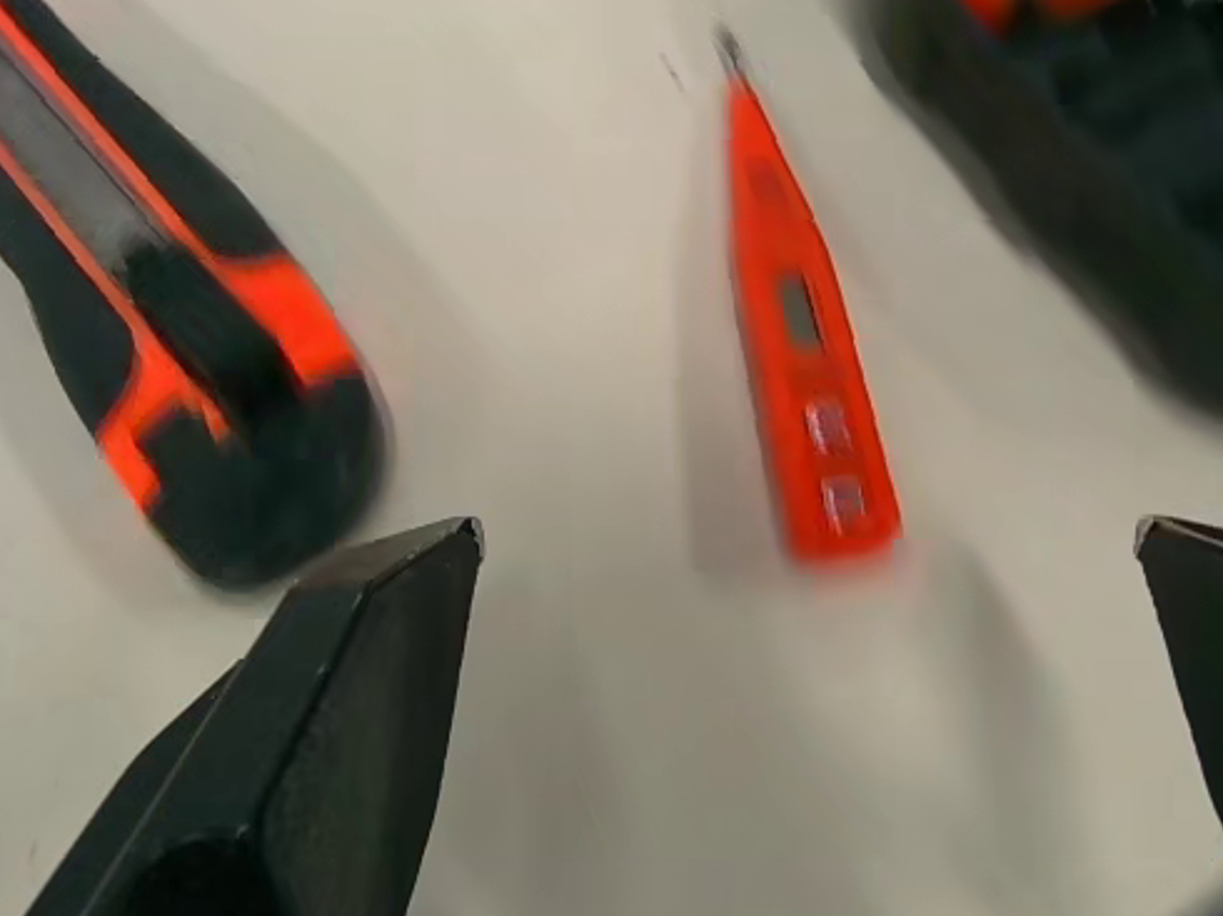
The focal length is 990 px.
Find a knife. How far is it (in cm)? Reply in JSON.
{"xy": [160, 375], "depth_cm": 14.1}
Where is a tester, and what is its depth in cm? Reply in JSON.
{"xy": [797, 338], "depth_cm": 16.0}
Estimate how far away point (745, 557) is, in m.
0.15
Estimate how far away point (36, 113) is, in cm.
16.0
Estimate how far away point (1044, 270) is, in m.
0.18
